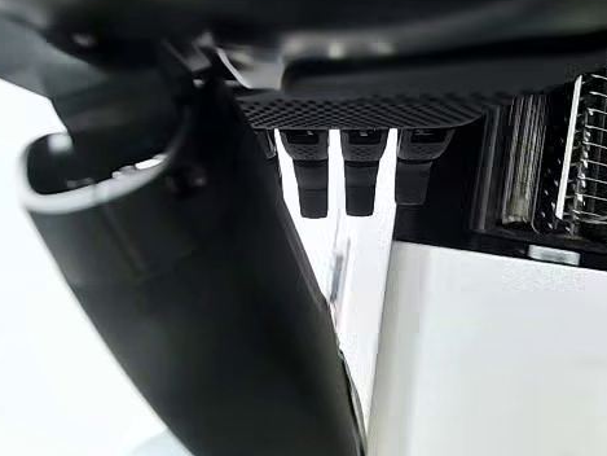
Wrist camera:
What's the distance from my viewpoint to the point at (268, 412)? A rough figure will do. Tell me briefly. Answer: The camera is 70 mm from the point at (268, 412).
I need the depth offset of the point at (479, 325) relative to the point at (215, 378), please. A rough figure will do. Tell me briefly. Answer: The gap is 376 mm.
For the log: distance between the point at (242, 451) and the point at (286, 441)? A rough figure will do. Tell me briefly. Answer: My estimate is 8 mm.
